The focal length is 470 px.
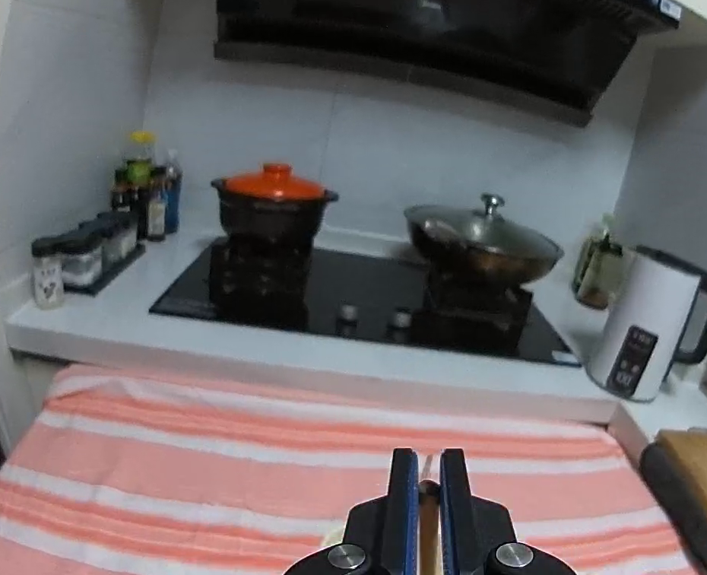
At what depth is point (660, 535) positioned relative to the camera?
44.4 centimetres

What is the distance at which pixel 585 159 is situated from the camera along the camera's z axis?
1100 mm

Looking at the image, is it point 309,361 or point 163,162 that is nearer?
point 309,361

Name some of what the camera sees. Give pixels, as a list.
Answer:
- wooden chopstick (426,571)

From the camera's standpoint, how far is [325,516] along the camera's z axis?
0.46 metres

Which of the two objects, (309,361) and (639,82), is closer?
(309,361)

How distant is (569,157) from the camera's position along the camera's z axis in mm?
1102

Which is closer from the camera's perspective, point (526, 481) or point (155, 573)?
point (155, 573)

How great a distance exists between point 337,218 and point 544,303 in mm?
551

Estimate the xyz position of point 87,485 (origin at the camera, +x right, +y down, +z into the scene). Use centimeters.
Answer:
(-31.3, 21.0, 44.0)

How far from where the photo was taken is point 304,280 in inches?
35.83

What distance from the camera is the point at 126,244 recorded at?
91.2cm

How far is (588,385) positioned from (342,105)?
2.707 ft

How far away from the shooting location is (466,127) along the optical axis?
108.9 cm

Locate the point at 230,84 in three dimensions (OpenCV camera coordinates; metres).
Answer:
(-0.312, -0.498, 1.054)

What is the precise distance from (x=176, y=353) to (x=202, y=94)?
2.363 ft

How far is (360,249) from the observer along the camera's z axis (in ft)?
3.83

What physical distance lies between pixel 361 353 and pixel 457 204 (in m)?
0.61
